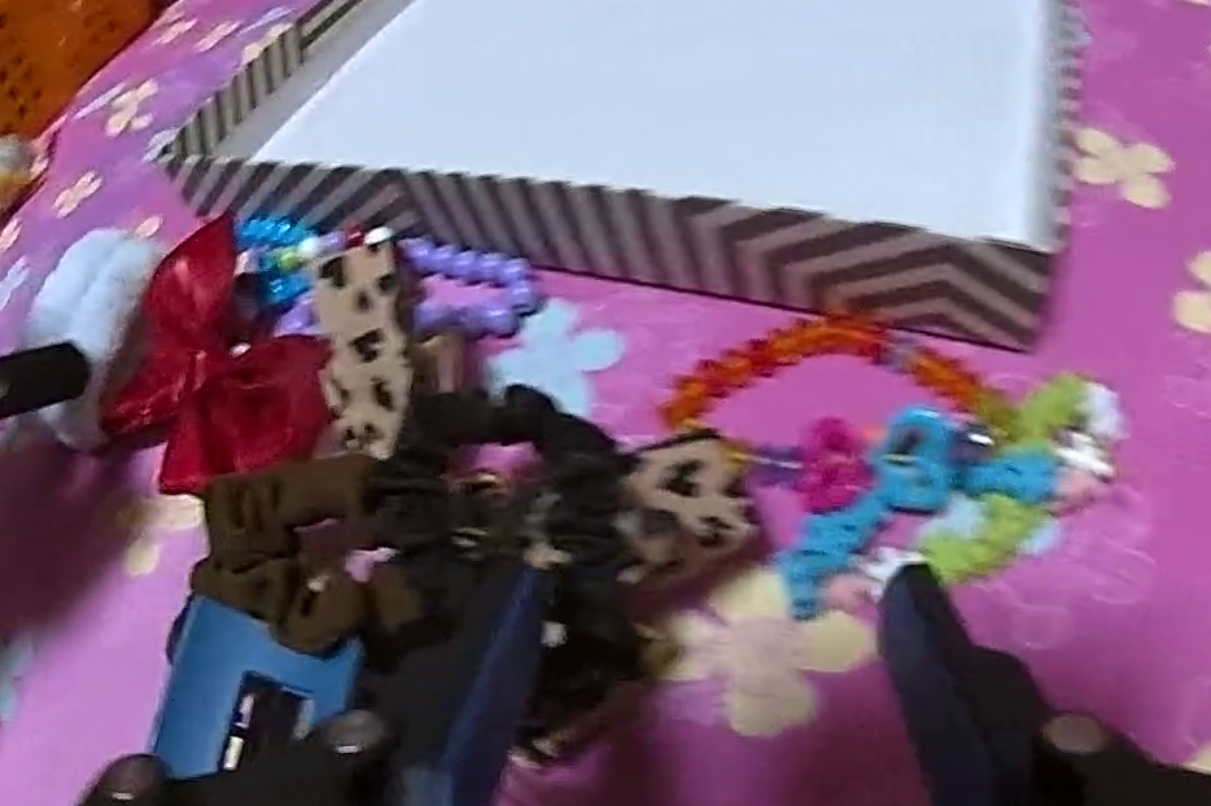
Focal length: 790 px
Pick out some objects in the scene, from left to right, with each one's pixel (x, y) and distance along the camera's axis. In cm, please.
1. red ribbon bow: [230, 406], 19.6 cm
2. brown scrunchie: [258, 563], 14.5 cm
3. colorful beaded bracelet: [280, 257], 23.6 cm
4. black scrunchie: [445, 531], 14.8 cm
5. red beaded bracelet: [715, 379], 19.3 cm
6. colorful beaded bracelet: [923, 460], 15.9 cm
7. colorful beaded bracelet: [1078, 419], 16.4 cm

